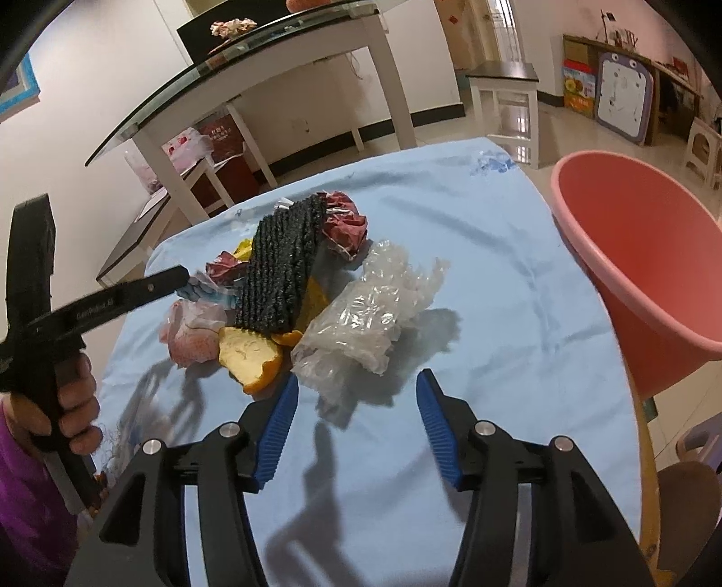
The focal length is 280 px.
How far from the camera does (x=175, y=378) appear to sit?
201 mm

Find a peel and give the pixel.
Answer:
[248, 352]

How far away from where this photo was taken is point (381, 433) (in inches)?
5.01

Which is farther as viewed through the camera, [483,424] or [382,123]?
[382,123]

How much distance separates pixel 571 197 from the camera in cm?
17.2

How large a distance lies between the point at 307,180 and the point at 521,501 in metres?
0.34

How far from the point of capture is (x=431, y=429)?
95mm

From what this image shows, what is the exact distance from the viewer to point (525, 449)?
68mm

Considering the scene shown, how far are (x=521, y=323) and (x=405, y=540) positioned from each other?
0.13m

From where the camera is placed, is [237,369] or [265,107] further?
[265,107]

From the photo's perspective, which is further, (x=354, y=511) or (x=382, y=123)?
(x=382, y=123)

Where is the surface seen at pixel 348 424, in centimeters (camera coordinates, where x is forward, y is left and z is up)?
(13.6, 0.6, -6.2)

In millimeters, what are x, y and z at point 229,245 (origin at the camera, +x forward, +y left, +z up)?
(298, 156, 73)

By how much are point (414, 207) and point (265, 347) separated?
6.57 inches

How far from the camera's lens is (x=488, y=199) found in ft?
0.66

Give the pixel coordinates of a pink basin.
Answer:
[631, 252]

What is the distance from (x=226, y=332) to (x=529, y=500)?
20.6cm

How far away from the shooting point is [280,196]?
29.4 centimetres

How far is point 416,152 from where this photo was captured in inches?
10.48
